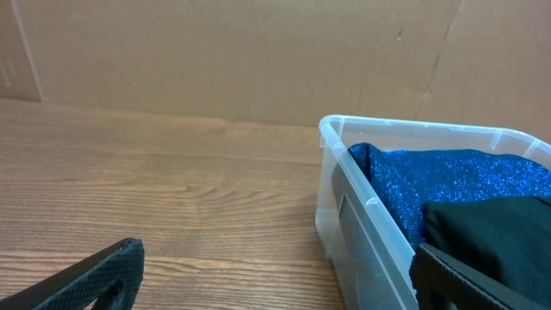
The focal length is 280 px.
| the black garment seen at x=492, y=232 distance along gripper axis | 58 mm. |
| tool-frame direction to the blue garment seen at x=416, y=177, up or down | Down. |
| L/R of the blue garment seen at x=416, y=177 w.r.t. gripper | Right. |
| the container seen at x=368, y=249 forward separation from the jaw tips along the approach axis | 80 mm. |
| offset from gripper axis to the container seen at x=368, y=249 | Right by 66 mm and down by 77 mm. |
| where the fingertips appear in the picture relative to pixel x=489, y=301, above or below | Above. |
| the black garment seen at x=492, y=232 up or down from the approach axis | Down. |
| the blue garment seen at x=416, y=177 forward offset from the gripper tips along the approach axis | 129 mm. |
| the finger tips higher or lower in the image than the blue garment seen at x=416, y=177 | Lower. |
